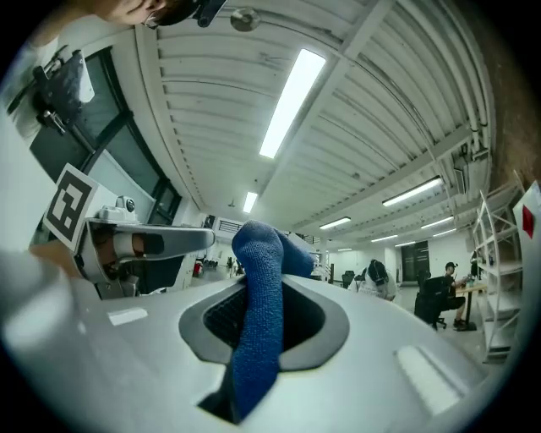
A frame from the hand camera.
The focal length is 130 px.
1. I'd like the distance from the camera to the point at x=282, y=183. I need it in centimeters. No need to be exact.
I'd say 249 centimeters.
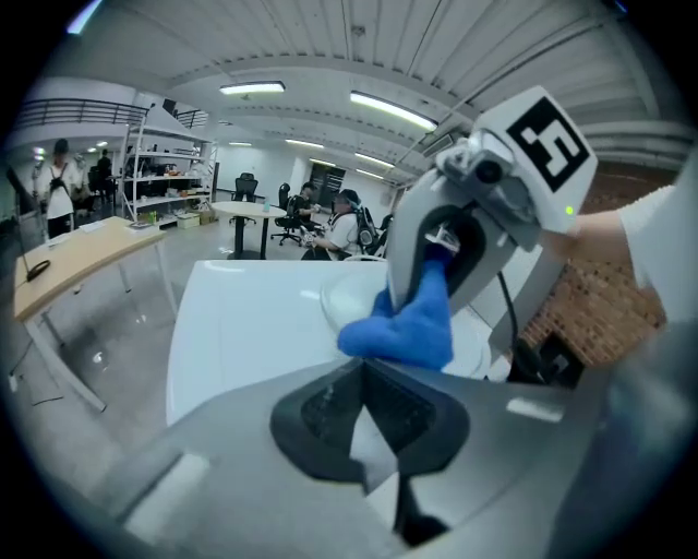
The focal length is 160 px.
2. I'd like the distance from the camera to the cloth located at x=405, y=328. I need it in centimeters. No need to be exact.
I'd say 10 centimeters.
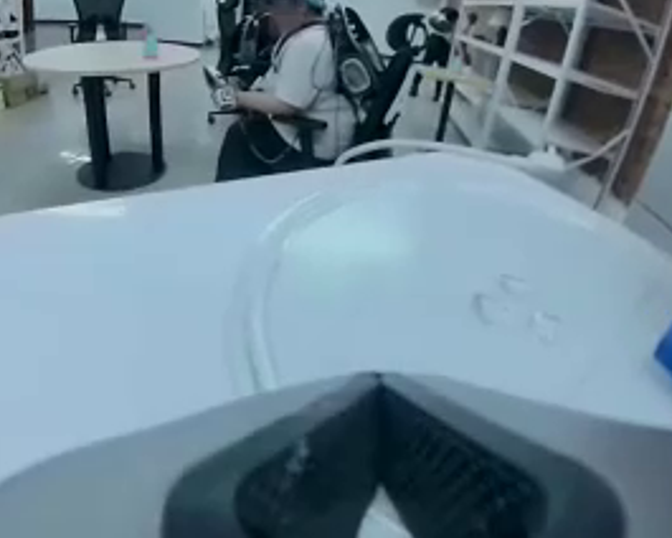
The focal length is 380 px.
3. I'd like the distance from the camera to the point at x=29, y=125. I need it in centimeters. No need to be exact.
I'd say 250 centimeters.
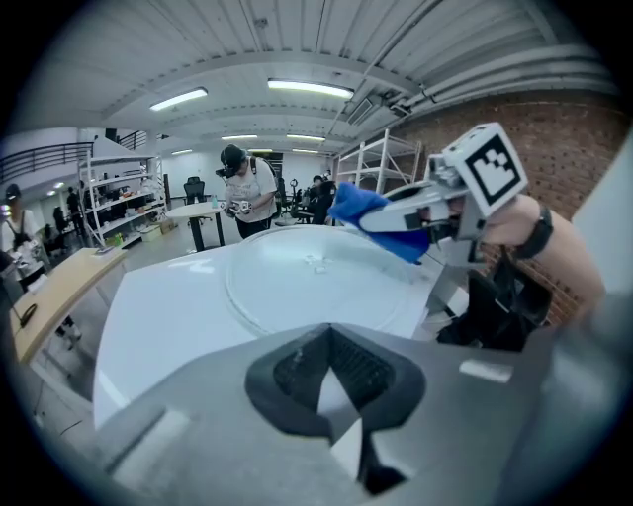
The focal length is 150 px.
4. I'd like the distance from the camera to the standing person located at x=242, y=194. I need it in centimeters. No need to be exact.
I'd say 124 centimeters.
